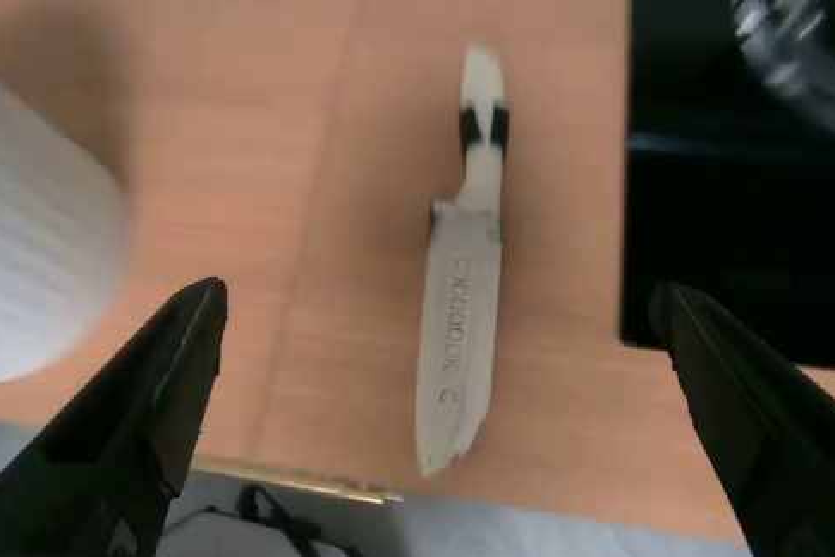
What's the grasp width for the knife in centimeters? 4.4 centimetres.
